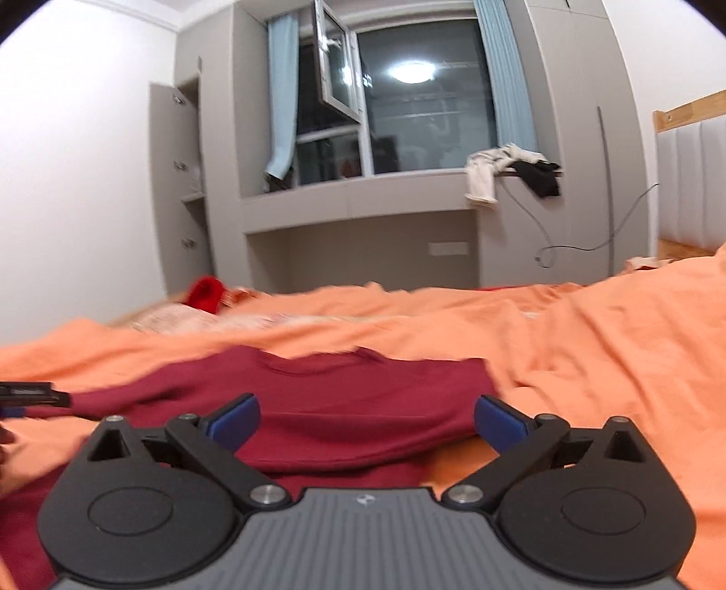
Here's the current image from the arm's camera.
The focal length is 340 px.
Distance from camera: which is greater, the spot at (241, 277) or the spot at (471, 333)?
Answer: the spot at (241, 277)
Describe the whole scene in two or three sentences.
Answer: This is an indoor room with a large area of orange bedding and a maroon garment laid out on it, seen past the black jaws of a gripper. Behind it are pale grey cupboards around a window with one pane swung open and light blue curtains on either side. It looks dark outside, and a bright light is reflected in the glass.
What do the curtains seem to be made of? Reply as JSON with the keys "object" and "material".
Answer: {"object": "curtains", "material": "fabric"}
what is distance between the spot at (471, 333) and the orange bedsheet seen at (590, 344)
Give it in feet.
Answer: 0.7 feet
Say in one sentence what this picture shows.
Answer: A gripper with two black jaws is in front of a dark red garment spread out on orange bedding.
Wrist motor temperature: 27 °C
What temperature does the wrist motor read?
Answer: 27 °C
How far from the camera would you say the spot at (350, 166) is, in feet?
Answer: 7.8 feet
Could you check which is nearer to the camera, the orange bedsheet seen at (590, 344) or the spot at (235, 162)?
Answer: the orange bedsheet seen at (590, 344)
